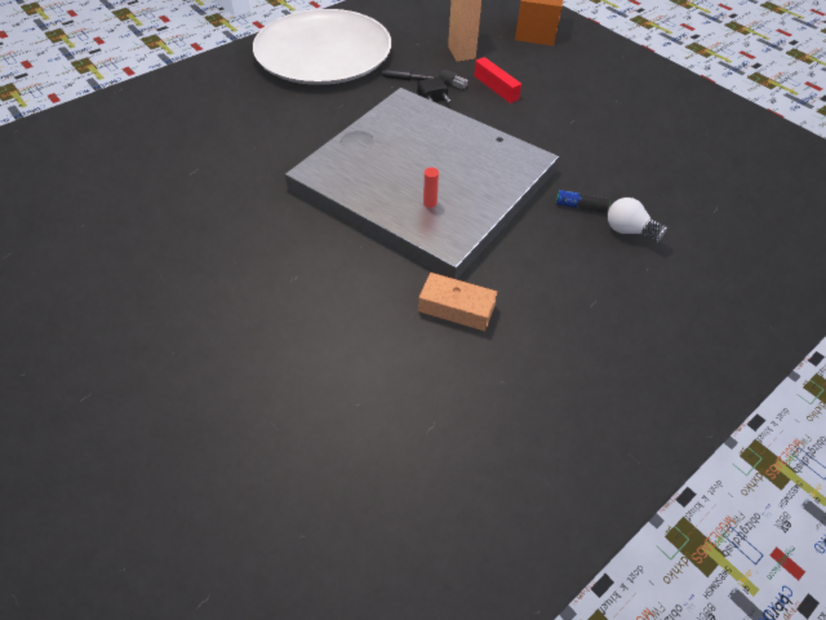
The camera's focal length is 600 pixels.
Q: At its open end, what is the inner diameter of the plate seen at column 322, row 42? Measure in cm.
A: 16.6 cm.
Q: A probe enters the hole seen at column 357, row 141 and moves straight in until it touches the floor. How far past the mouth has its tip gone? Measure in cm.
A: 0.3 cm.
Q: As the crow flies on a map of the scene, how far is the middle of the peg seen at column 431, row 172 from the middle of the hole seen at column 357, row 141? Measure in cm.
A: 11.9 cm.
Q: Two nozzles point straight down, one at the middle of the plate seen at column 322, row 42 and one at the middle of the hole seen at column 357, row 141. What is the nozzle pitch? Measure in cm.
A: 20.7 cm.
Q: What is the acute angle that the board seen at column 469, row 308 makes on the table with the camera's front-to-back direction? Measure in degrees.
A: 71 degrees.
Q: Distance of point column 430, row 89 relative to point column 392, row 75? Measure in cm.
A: 6.7 cm.
